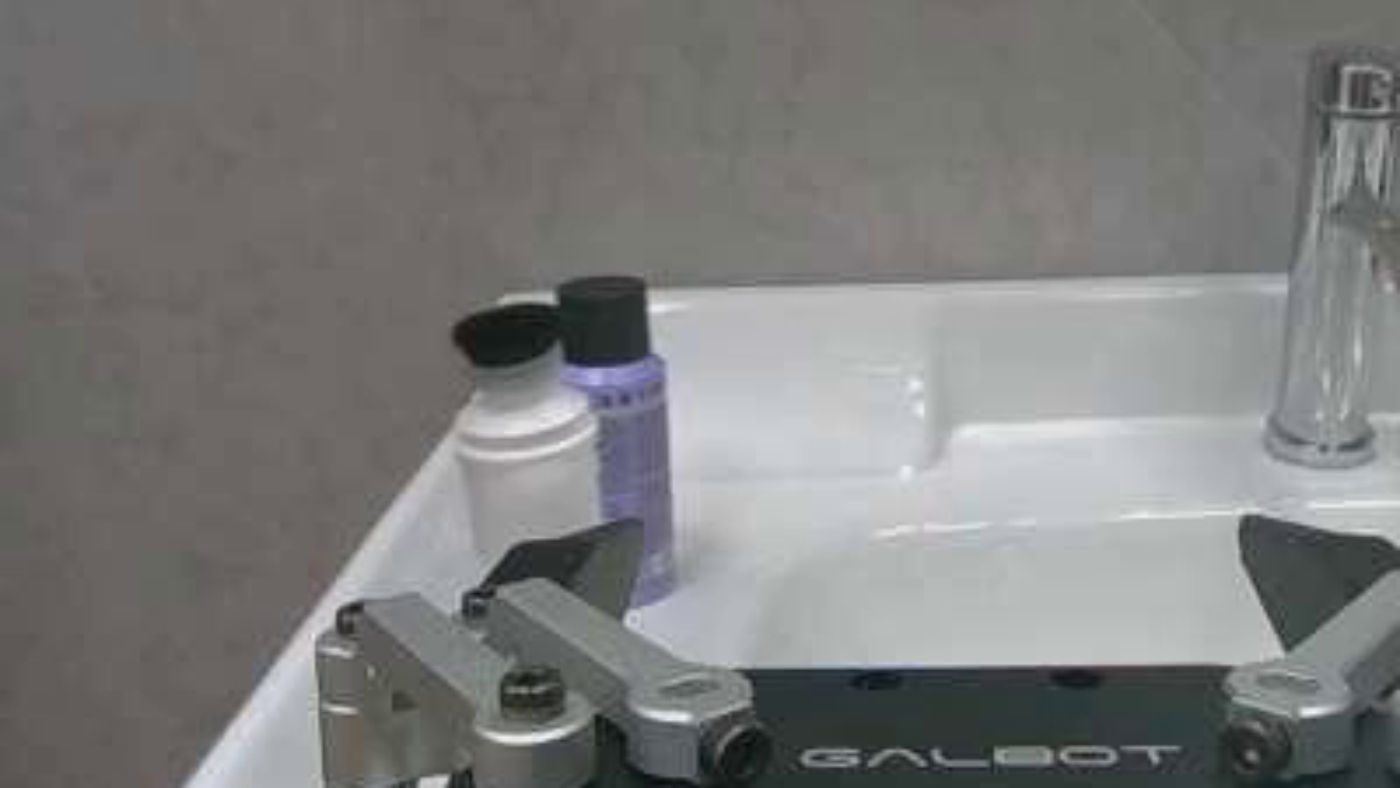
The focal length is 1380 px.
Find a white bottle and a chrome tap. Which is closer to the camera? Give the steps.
White bottle: at (523, 425), depth ≈ 37.5 cm
Chrome tap: at (1352, 239), depth ≈ 60.7 cm
Comparison: 37.5 < 60.7
Closer: white bottle
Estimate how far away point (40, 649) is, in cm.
73.4
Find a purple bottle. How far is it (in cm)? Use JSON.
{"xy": [614, 369], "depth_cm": 49.9}
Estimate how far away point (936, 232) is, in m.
0.688
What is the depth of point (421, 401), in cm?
70.4
